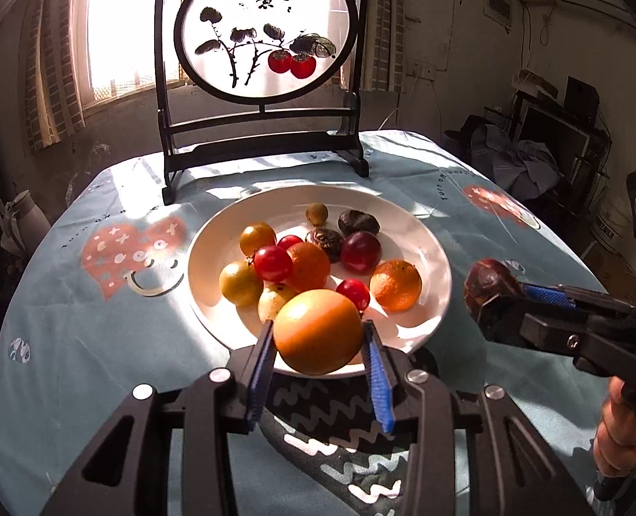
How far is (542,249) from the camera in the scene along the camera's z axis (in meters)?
0.31

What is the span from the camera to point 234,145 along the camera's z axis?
0.42 metres

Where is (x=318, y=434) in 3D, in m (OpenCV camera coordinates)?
(0.000, 0.123, 0.154)

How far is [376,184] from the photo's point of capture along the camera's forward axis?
0.44 metres

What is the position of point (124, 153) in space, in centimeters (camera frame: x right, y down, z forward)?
(-77.9, -42.3, 79.2)

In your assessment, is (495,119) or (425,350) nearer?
(425,350)

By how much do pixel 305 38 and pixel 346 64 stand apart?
0.51 m

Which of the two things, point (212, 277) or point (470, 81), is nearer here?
point (212, 277)

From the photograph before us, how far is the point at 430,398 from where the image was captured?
2.59 inches

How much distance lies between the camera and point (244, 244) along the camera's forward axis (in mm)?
250

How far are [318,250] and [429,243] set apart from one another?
0.423ft

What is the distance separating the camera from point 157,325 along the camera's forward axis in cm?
20.5

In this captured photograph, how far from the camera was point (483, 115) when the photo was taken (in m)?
1.11

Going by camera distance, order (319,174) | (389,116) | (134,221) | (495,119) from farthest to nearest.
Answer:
(495,119), (389,116), (319,174), (134,221)

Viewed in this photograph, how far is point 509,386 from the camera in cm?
16.9

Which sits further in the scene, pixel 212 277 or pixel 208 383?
pixel 212 277

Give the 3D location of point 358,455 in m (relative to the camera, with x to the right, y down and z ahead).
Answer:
(0.027, 0.135, 0.142)

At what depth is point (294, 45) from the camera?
12.79 inches

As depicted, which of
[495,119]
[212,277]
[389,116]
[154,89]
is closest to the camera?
[212,277]

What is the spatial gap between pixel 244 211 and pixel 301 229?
7.2 centimetres

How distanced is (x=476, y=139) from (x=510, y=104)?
61.1 centimetres

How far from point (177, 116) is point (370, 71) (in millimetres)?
744

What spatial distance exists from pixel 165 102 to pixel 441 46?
127.8cm
